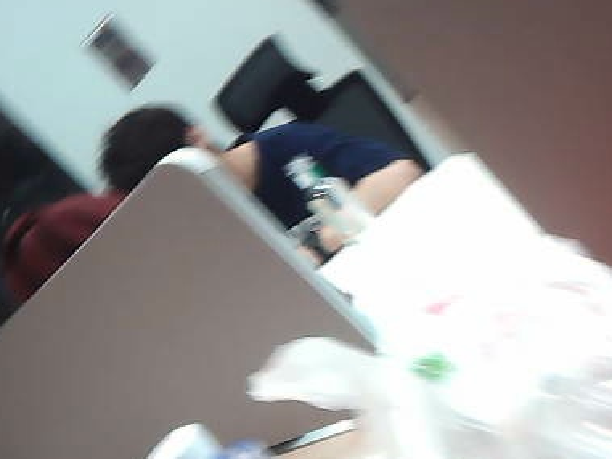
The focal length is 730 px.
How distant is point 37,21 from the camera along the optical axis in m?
2.11

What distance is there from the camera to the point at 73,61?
83.56 inches

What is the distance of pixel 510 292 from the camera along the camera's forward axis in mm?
321

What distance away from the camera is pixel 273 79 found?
164.8 cm

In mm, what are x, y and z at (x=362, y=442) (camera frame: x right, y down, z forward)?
(58, 219, 744)

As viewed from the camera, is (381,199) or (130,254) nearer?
(130,254)

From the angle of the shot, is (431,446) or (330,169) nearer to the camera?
(431,446)

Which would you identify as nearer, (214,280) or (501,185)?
(501,185)

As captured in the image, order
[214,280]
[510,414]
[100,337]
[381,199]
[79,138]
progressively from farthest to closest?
[79,138] > [381,199] > [100,337] > [214,280] > [510,414]

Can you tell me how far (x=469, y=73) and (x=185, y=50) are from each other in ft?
5.93

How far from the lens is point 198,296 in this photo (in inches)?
28.00

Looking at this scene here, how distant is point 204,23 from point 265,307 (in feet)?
5.48

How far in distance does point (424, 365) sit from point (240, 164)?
114.7 centimetres

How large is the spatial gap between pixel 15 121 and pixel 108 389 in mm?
1418

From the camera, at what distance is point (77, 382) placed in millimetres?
926

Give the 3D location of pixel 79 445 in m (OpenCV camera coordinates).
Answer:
(-0.336, 0.321, 1.047)

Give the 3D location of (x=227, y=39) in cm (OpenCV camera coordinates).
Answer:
(-23.3, -55.7, 218.9)

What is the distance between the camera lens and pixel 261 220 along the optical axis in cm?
63.3

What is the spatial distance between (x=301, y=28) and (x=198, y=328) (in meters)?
1.63

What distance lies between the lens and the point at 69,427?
1.02 meters

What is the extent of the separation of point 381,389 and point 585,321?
0.09 meters

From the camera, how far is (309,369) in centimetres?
34.7

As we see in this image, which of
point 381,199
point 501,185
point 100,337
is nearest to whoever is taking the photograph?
point 501,185
